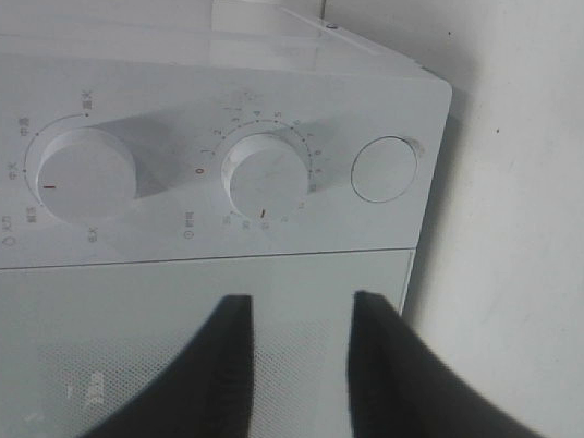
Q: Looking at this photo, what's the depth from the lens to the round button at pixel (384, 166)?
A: about 27.1 centimeters
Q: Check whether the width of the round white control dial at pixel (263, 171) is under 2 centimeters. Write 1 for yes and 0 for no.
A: 0
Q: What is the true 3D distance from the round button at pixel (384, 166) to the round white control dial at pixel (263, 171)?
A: about 6.8 centimeters
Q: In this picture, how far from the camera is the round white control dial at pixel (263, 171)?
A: about 23.5 centimeters
